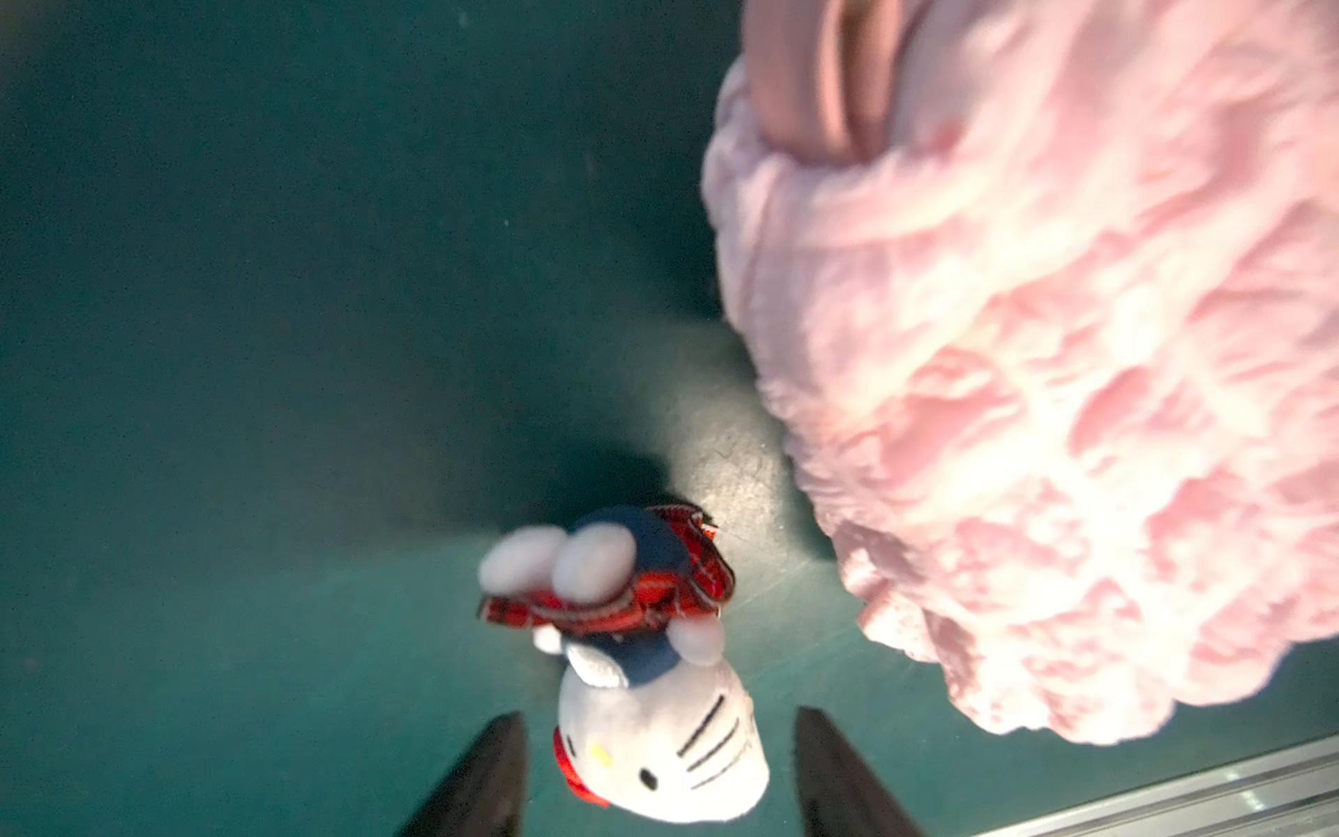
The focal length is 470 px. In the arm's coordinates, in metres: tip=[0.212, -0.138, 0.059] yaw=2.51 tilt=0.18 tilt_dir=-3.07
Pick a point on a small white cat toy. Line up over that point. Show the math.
Small white cat toy: pixel (630, 667)
Going straight down, the gripper lands at: (656, 671)
Error right in the picture ≈ -0.006 m
Error up in the picture ≈ 0.001 m
Picture right, in the arm's axes = (cos(yaw), sin(yaw)) = (cos(2.51), sin(2.51)) = (-0.807, 0.590)
Picture up, in the arm's axes = (-sin(yaw), cos(yaw)) = (-0.590, -0.807)
Move = error right × picture right + error up × picture up = -0.006 × (-0.807, 0.590) + 0.001 × (-0.590, -0.807) = (0.004, -0.004) m
Target = tip + move = (0.212, -0.138) + (0.004, -0.004) = (0.216, -0.142) m
Length of the move = √(0.004² + (-0.004)²) = 0.006 m
Already lined up (within 0.02 m)? 0.006 < 0.02, so yes
